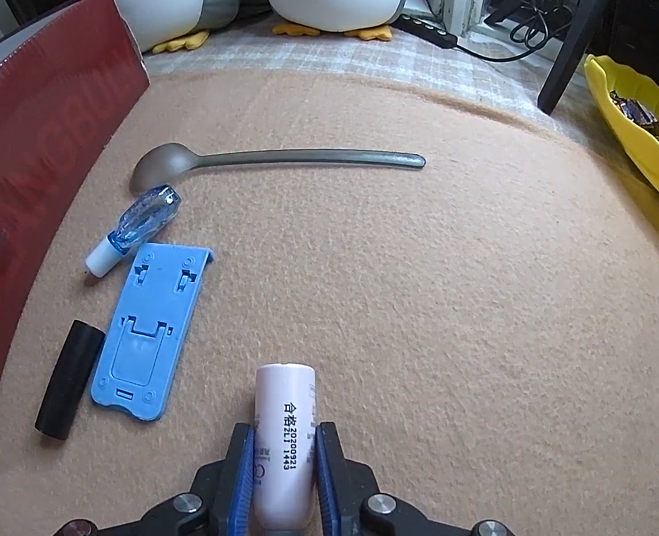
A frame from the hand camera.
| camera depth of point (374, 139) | 20.5 cm |
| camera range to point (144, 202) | 15.8 cm |
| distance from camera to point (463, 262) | 16.2 cm |
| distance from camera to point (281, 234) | 16.9 cm |
